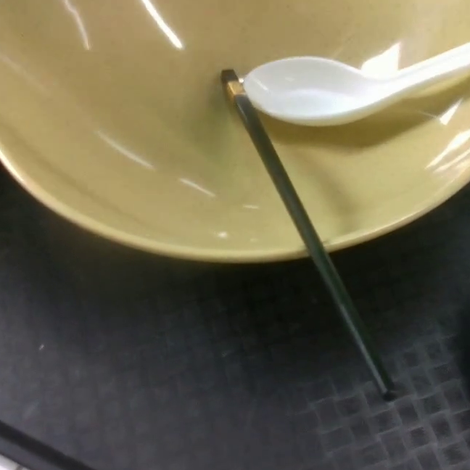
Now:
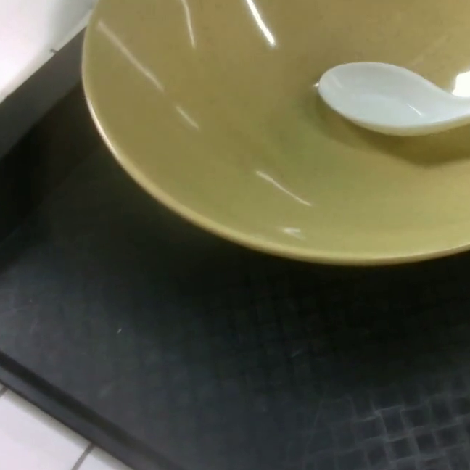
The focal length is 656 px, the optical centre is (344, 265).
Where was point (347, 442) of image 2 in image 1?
[282, 438]
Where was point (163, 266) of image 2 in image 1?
[84, 277]
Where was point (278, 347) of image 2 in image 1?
[207, 349]
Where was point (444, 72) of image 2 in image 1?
[355, 58]
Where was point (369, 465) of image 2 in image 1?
[305, 458]
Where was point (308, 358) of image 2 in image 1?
[239, 357]
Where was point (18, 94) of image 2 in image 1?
out of view
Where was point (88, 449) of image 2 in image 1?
out of view
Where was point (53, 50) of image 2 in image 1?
out of view
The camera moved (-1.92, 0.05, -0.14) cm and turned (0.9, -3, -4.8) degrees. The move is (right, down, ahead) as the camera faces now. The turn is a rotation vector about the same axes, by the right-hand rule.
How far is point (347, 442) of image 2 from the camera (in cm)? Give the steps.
In image 1: (282, 438)
Lens distortion: small
Corrected for the turn = (282, 438) rotated by (-0.9, 3, 4.8) degrees = (302, 444)
Parallax in x = 302 - 347 = -45 px
Pixels from centre = 302 - 344 = -42 px
Depth = (focal length * move right - pixels from centre * move ahead) / parallax = (656 * (-1.92) - (-42) * (-0.14)) / (-45) = (-1259.52 - 5.88) / (-45) = -1265.4 / (-45) = 28.1 cm
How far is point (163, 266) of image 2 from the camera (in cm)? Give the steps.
In image 1: (84, 277)
Lens distortion: small
Corrected for the turn = (84, 277) rotated by (-0.9, 3, 4.8) degrees = (122, 267)
Parallax in x = 122 - 163 = -41 px
Pixels from centre = 122 - 344 = -222 px
Depth = (focal length * move right - pixels from centre * move ahead) / parallax = (656 * (-1.92) - (-222) * (-0.14)) / (-41) = (-1259.52 - 31.08) / (-41) = -1290.6 / (-41) = 31.5 cm
